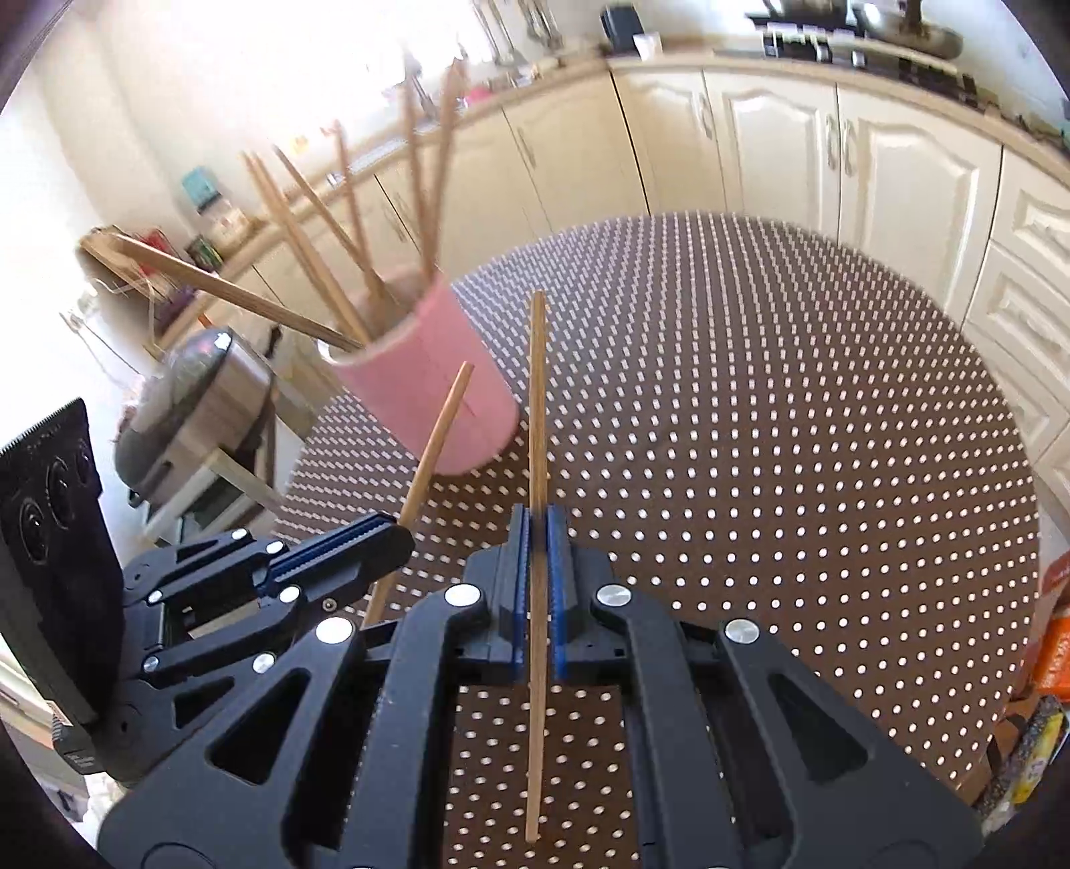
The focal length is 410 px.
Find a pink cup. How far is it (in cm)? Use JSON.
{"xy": [402, 378], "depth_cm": 20.1}
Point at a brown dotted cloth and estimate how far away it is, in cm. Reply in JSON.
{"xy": [778, 438], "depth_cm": 20.0}
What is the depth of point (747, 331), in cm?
25.2
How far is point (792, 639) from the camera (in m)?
0.14
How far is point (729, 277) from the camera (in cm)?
29.0
